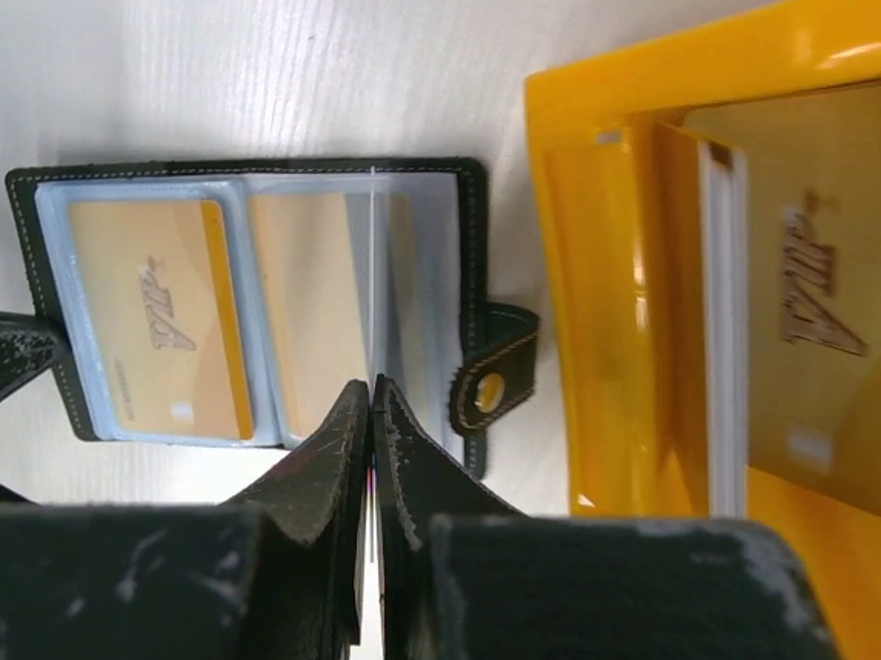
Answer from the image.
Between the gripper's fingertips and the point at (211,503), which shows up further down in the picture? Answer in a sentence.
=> In the picture, the point at (211,503) appears further down.
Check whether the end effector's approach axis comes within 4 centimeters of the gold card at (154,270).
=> no
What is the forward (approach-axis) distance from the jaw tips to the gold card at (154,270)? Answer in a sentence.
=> The axial distance from the jaws to the gold card at (154,270) is 0.055 meters.
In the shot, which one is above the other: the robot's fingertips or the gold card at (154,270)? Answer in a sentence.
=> In the shot, the gold card at (154,270) is above the robot's fingertips.
